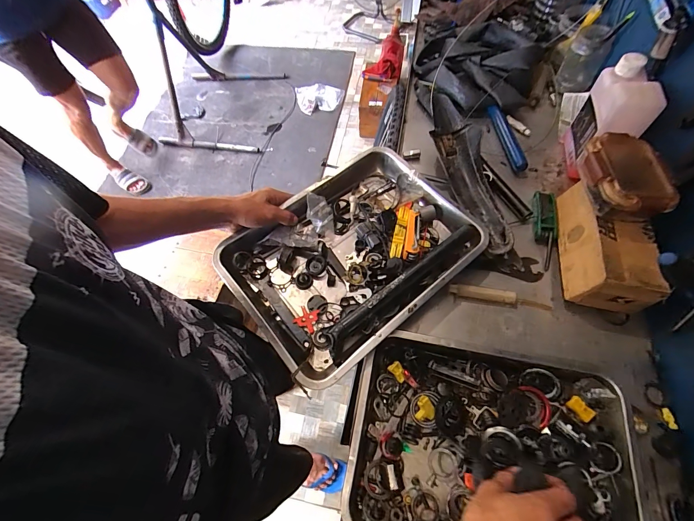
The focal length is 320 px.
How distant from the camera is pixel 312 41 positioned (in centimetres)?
237.9

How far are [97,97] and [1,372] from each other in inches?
88.35

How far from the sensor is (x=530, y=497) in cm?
33.1

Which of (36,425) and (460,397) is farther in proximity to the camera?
(460,397)

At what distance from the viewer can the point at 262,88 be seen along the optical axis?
213.6 centimetres

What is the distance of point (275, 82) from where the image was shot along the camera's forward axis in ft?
7.050

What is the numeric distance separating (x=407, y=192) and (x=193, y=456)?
514 mm

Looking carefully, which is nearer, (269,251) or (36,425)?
(36,425)

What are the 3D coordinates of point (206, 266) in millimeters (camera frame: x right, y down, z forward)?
(-501, 21, 1144)

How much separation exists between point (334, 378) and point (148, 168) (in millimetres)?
1958

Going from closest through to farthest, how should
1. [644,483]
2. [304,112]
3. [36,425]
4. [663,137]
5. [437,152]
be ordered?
[36,425], [644,483], [663,137], [437,152], [304,112]

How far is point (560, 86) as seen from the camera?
73.3 cm

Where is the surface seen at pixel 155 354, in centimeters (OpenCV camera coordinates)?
(-15.7, 7.7, 26.4)

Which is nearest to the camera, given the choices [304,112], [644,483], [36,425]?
[36,425]

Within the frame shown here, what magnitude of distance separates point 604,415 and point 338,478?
0.964m

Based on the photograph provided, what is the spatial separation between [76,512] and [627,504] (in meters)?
0.565

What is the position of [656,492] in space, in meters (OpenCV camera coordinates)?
(0.390, 0.292, 0.406)

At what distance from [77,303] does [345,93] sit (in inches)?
81.44

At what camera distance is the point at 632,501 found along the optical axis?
15.70 inches

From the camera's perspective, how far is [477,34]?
0.793m

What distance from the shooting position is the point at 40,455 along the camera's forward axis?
163mm

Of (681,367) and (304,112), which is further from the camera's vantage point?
(304,112)

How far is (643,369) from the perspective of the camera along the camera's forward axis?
474 millimetres
